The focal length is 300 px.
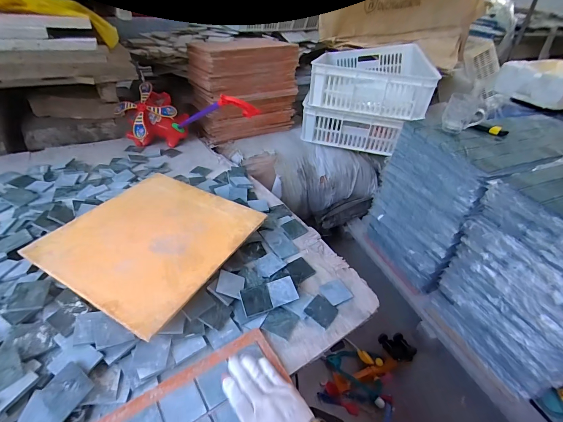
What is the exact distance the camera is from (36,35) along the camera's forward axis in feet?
2.118

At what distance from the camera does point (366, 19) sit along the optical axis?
1.449 m

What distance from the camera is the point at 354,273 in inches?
23.98

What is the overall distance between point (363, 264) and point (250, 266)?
778 millimetres

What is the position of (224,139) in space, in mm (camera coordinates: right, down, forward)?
(-214, -271, 1123)

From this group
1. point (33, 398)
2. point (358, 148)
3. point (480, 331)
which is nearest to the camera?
point (33, 398)

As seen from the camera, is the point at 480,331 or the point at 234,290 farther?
the point at 480,331

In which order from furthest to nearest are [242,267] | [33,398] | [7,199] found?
1. [7,199]
2. [242,267]
3. [33,398]

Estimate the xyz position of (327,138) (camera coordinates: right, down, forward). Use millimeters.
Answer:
(177, -279, 1149)

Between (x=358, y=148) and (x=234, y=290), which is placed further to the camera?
(x=358, y=148)

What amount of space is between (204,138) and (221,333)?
0.810m

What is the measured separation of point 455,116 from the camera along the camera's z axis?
86.3cm

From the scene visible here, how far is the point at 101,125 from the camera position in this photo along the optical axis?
1033 millimetres

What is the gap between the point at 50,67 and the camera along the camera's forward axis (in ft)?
2.788

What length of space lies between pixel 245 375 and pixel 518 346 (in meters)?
0.820

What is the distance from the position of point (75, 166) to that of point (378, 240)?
1095mm

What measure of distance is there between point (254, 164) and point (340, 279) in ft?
1.908

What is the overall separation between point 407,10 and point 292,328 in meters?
1.705

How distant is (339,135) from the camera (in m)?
1.129

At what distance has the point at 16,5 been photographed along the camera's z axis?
63.8 centimetres

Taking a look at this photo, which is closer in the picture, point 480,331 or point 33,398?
point 33,398

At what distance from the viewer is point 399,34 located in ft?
5.215

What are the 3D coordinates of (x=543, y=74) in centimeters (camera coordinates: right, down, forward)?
(108.7, -56.7, 123.5)
